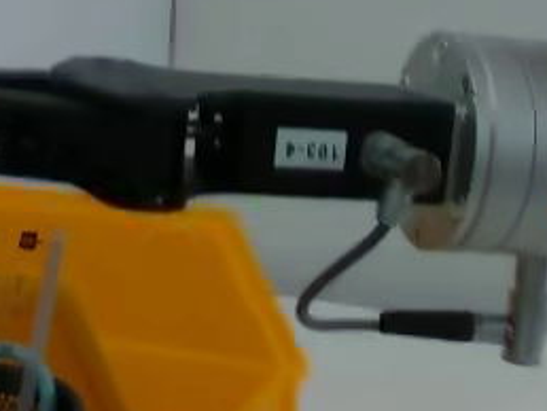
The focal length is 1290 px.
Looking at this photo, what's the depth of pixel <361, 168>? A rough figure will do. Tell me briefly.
Pixel <361, 168> lies at roughly 0.32 meters from the camera.
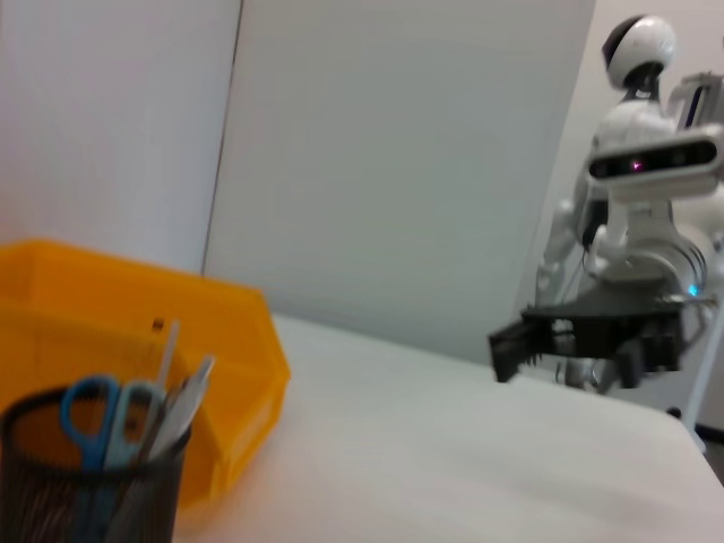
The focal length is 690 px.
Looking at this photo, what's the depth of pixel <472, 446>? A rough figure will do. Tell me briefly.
Pixel <472, 446> lies at roughly 0.60 meters from the camera.
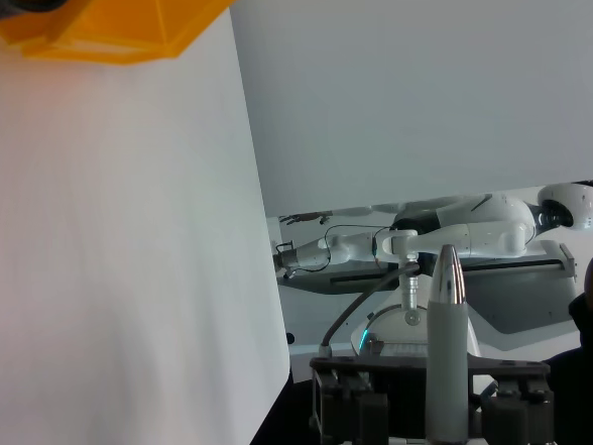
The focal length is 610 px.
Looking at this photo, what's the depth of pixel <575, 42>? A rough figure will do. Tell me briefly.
Pixel <575, 42> lies at roughly 0.69 meters from the camera.
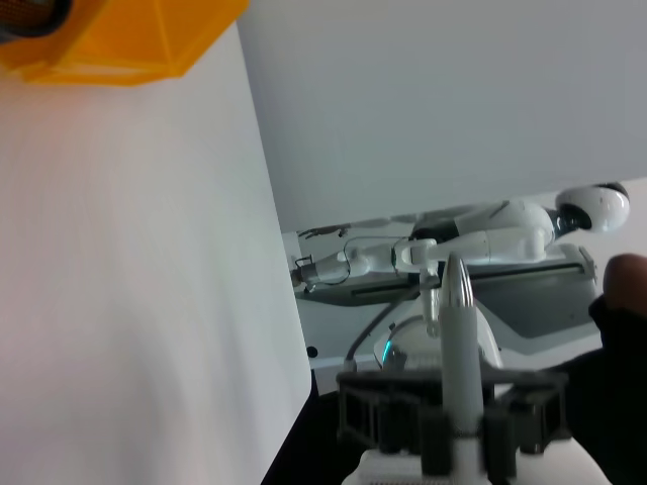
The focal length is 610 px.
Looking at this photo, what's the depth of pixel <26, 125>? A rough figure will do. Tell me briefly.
Pixel <26, 125> lies at roughly 0.37 meters from the camera.
